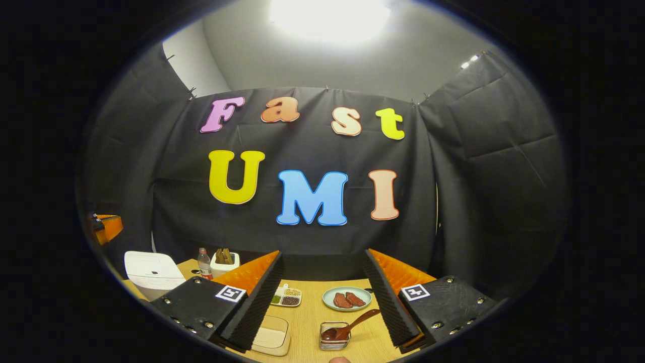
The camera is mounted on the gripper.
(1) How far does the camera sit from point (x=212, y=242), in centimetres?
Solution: Maybe 66.4 centimetres.
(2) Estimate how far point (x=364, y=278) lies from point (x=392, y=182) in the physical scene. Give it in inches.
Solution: That's roughly 24.2 inches.
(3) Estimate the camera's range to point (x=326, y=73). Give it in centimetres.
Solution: Approximately 169.9 centimetres.
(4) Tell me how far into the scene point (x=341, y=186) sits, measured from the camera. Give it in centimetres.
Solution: About 81.4 centimetres.
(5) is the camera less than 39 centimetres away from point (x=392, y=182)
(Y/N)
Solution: N.
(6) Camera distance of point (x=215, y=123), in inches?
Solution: I'd estimate 30.9 inches.
